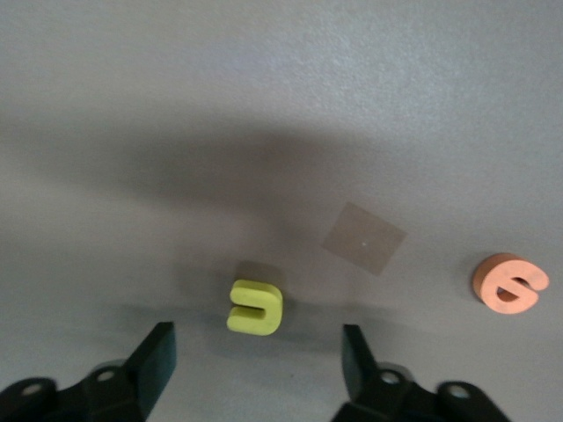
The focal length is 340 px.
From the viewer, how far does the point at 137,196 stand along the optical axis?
0.489 ft

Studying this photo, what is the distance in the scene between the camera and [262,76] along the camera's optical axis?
13.3 cm

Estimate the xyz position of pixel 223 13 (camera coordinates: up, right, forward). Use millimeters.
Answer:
(75, -23, 128)

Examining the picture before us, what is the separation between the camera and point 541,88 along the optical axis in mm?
129

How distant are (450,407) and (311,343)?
0.078 metres

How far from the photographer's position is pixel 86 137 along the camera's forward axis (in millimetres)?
143

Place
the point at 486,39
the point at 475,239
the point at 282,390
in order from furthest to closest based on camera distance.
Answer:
the point at 282,390
the point at 475,239
the point at 486,39

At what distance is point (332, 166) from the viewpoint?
0.141 m

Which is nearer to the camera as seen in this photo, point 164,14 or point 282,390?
point 164,14

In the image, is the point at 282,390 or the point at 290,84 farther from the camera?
the point at 282,390

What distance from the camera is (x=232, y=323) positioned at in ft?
0.506

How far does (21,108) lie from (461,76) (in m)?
0.179

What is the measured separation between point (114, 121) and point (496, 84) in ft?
0.502

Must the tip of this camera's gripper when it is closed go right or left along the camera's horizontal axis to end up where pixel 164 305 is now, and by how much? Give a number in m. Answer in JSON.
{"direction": "left", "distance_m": 0.047}

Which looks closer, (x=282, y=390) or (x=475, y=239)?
(x=475, y=239)

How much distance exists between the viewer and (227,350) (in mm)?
168

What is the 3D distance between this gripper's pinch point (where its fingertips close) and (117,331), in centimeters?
7.2

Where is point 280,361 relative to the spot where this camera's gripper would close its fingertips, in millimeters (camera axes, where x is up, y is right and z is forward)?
(-14, 9, 5)

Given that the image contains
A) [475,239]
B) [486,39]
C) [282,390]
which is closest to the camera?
[486,39]

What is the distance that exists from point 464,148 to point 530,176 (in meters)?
0.030

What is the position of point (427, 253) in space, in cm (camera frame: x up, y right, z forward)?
(-1.8, 6.3, 14.9)

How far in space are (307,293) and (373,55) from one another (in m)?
0.104

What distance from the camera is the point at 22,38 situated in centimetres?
13.4

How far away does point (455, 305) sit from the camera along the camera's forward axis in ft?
0.509

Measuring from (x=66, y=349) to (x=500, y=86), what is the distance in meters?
0.232

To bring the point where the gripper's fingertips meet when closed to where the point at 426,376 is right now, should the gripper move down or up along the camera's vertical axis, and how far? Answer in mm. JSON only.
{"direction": "down", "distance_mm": 21}

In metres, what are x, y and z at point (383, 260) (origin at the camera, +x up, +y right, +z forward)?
(-0.021, 0.045, 0.151)
